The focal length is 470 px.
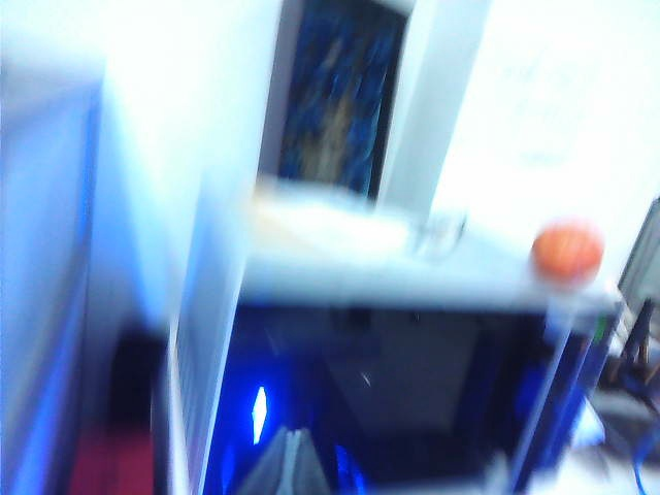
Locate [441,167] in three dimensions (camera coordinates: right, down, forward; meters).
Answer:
(0.197, -0.155, 0.897)

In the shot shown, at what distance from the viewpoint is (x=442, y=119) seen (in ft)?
2.986

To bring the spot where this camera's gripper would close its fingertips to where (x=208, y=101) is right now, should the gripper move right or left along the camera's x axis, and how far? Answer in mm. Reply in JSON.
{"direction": "left", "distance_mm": 235}

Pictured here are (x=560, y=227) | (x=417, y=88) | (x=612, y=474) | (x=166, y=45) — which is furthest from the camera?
(x=417, y=88)

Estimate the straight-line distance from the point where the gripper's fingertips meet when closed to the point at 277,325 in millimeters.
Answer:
326

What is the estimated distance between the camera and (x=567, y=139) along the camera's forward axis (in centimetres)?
96.7

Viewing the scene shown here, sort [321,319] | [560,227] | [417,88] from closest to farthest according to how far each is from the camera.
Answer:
[321,319], [560,227], [417,88]

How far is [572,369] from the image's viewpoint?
21.41 inches

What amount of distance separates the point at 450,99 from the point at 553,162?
26.8cm

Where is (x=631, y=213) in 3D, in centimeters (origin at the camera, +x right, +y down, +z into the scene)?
(68.9, -8.2, 110.8)

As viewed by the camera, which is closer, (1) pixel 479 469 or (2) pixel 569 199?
(1) pixel 479 469

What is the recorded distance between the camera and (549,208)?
1.018 meters

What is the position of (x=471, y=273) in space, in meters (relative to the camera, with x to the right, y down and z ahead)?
(0.139, 0.026, 0.489)

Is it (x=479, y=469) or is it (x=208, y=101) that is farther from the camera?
(x=208, y=101)

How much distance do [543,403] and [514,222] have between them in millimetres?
524

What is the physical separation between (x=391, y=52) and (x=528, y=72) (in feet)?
0.851

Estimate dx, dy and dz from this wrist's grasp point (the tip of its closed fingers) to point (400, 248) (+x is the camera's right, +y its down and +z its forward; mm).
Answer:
(78, -39, 421)

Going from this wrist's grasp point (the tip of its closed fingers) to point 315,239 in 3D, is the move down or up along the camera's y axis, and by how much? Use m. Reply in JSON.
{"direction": "up", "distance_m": 0.047}

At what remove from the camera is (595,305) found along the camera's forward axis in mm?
520

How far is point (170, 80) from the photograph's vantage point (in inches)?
33.54

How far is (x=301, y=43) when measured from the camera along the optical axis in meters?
0.843

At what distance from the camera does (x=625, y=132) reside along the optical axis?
101.3cm

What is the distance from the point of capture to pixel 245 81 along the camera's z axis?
0.895 m

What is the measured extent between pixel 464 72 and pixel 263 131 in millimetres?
391

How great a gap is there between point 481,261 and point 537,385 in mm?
157

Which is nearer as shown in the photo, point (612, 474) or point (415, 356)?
point (415, 356)

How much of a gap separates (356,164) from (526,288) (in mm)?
482
